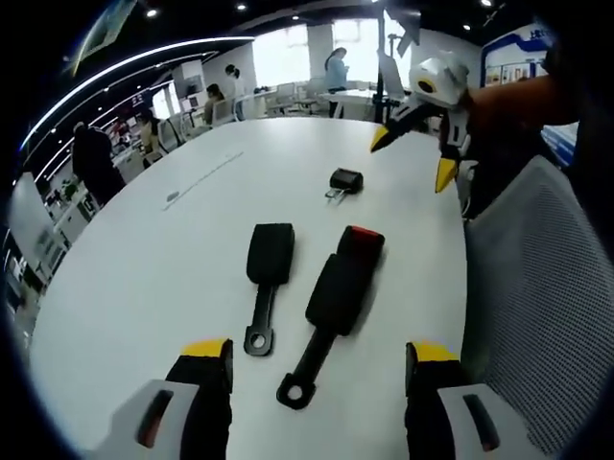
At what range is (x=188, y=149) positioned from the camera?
2.026ft

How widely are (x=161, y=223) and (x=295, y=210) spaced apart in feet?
0.90

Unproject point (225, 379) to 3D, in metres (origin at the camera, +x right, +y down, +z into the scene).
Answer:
(-0.041, 0.061, 0.070)

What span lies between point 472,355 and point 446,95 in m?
0.32

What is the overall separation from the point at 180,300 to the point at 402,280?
0.27 m

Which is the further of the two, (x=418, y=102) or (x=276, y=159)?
(x=276, y=159)

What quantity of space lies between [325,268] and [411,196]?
23.1cm

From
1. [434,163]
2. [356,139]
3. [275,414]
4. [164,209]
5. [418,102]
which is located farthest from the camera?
[356,139]

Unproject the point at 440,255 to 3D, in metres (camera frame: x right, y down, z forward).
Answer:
(0.170, 0.016, 0.240)

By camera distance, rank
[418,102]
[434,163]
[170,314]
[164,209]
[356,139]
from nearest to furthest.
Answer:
1. [170,314]
2. [418,102]
3. [164,209]
4. [434,163]
5. [356,139]

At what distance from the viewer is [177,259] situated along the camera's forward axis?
253 millimetres

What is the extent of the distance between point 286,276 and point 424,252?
18.1 cm

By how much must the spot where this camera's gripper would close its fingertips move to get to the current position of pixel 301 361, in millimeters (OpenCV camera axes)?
(-17, 48, 46)

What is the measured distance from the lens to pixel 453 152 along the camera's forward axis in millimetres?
211

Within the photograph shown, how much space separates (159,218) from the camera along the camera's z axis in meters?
0.33

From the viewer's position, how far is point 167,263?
0.818 ft

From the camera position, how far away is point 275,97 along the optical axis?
3.04 meters

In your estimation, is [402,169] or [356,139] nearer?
[402,169]

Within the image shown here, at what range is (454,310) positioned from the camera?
0.19 meters

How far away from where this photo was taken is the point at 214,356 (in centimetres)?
7.6

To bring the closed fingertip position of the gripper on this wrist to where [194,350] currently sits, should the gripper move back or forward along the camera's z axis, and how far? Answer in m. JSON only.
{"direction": "back", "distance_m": 0.038}

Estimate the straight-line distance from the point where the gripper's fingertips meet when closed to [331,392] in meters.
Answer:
0.08

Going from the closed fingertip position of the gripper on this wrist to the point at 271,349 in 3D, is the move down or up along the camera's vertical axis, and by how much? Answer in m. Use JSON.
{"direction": "down", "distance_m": 0.044}

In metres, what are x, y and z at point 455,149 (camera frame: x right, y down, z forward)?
(0.190, -0.128, 0.208)

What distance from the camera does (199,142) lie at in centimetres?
67.4

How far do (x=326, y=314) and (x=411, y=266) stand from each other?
126 mm

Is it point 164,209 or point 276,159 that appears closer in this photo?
point 164,209
